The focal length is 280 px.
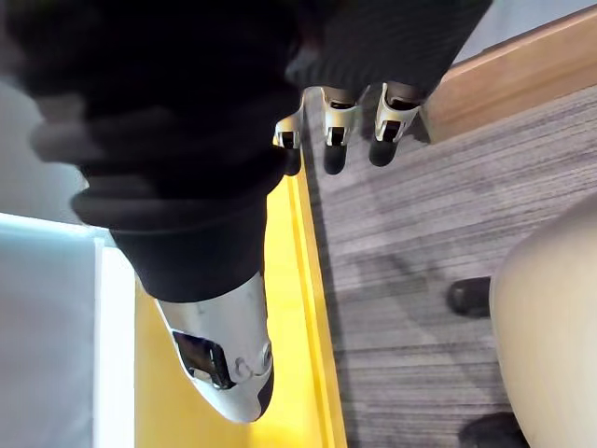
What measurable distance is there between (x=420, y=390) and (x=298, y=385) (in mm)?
263

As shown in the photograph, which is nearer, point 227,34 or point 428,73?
point 227,34

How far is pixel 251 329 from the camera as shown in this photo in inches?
2.68

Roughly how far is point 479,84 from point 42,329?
111.6 centimetres

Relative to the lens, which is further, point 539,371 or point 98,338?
point 98,338

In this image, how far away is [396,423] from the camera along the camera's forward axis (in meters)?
0.555

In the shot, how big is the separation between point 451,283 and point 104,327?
0.927 meters

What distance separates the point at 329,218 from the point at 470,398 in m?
0.442

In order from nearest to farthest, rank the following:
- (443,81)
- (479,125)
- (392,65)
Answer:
1. (392,65)
2. (443,81)
3. (479,125)

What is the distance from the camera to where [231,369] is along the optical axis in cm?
7.3

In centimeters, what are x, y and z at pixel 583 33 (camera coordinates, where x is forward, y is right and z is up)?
(40.2, 42.7, 29.6)

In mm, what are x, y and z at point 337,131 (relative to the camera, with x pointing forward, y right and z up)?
(162, 25, 59)

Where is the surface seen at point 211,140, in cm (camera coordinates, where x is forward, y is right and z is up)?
(4.7, -1.3, 1.5)

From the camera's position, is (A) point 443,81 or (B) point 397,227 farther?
(B) point 397,227

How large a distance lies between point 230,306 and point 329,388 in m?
0.444

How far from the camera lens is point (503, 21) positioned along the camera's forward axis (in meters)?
0.368

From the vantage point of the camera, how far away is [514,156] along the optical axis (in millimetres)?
542

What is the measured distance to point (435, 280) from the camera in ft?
1.857

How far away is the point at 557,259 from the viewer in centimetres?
10.3

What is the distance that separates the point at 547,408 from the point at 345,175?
636mm

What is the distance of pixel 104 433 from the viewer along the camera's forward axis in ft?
2.526

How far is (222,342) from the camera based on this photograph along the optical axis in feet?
0.224

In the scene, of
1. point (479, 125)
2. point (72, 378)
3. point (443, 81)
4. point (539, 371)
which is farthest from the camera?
point (72, 378)
